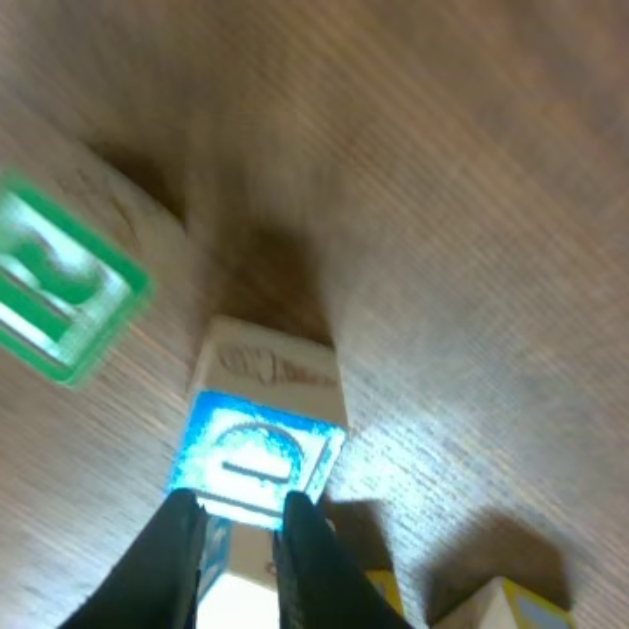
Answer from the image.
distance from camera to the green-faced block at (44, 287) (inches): 3.9
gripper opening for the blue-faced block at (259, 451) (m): 0.029
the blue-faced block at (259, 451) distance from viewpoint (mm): 109
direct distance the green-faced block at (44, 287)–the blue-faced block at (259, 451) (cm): 5.0
